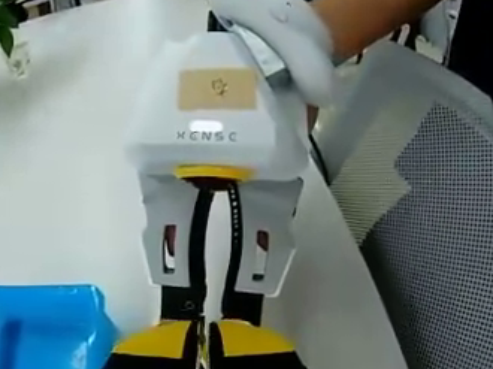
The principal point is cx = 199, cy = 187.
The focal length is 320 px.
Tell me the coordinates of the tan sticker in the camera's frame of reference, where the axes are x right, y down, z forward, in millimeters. 9, -29, 98
